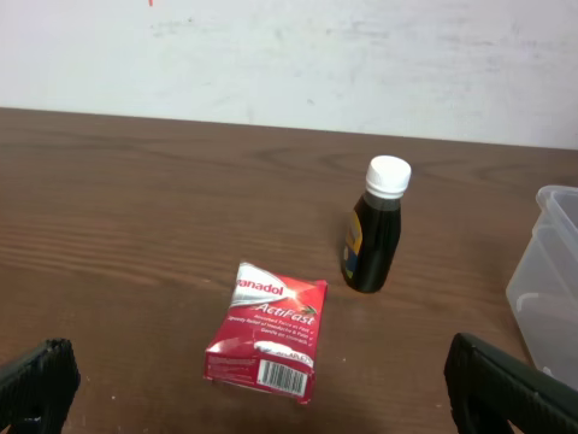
<question>Measure the width of the dark bottle at (x=373, y=227) from the image. [cm]</question>
<answer>roughly 4 cm</answer>
<question>between the dark bottle at (x=373, y=227) and the red Panadol ActiFast packet at (x=267, y=332) which is further from camera</question>
<answer>Probably the dark bottle.</answer>
